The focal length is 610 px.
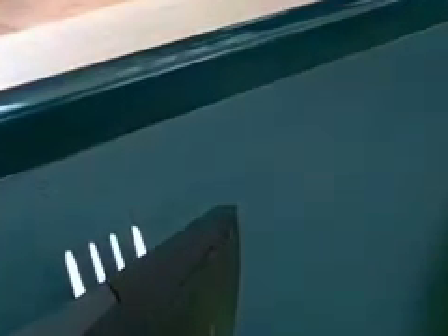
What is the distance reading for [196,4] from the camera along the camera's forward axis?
23.2cm

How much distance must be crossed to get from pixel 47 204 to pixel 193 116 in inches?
2.25

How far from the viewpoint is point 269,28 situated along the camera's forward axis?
0.22m

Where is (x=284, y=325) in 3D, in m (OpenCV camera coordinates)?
(0.022, 0.056, 0.218)

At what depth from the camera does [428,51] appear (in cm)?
26.4

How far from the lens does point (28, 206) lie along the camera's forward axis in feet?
0.65

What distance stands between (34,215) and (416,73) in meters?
0.17

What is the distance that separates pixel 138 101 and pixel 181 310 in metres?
0.14

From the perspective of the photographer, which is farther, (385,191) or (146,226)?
(385,191)

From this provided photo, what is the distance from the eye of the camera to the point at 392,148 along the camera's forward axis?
24.8 centimetres

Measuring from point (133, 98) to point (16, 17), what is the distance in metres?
0.05

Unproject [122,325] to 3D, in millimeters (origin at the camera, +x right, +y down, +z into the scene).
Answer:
(-10, 16, 67)

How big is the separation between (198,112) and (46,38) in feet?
0.19

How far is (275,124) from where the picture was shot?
23.1 centimetres

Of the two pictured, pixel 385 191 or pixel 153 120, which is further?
pixel 385 191

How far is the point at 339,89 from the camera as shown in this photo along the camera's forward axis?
0.24m

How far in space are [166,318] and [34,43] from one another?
0.530 feet

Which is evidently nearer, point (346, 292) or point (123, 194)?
point (123, 194)

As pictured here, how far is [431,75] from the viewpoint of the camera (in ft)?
0.86

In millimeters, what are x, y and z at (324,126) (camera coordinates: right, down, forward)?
(40, -17, 239)

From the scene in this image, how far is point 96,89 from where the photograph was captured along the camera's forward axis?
0.19 m
